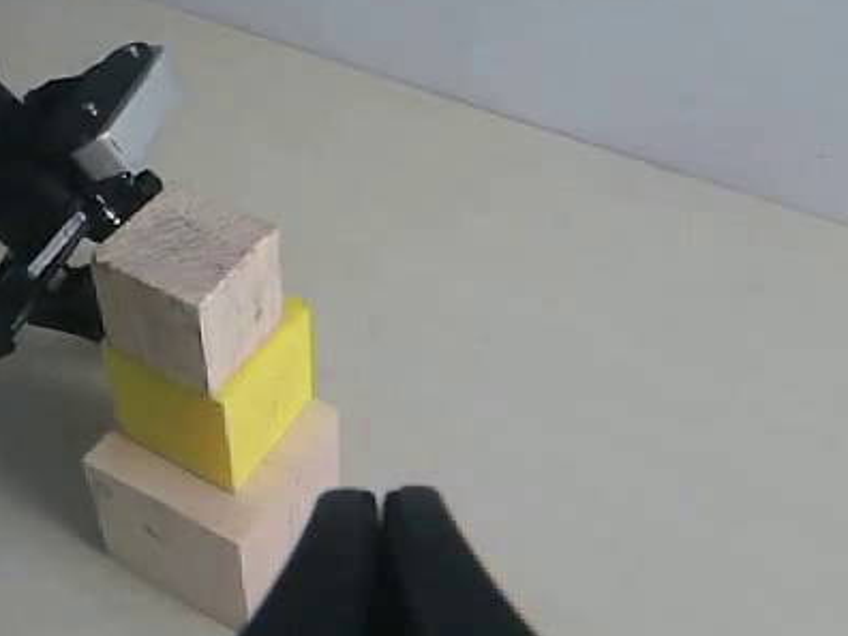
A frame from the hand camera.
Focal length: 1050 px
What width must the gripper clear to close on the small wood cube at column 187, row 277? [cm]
7.1

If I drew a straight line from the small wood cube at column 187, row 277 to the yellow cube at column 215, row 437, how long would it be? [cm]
7.6

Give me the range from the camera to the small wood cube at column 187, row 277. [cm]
37.0

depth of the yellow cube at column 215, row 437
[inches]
16.2

